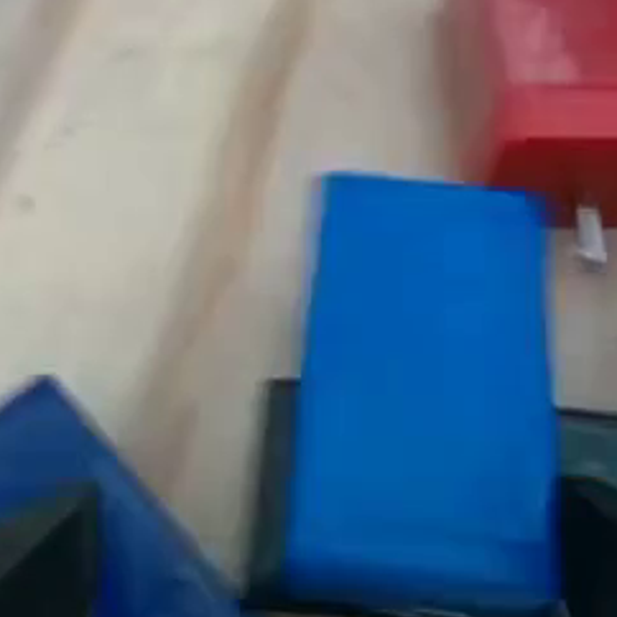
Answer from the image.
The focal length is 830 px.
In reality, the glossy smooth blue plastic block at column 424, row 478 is 3.3cm wide.
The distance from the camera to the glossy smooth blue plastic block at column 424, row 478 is 10.3cm.
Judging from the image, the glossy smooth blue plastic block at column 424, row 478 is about 6.1cm long.
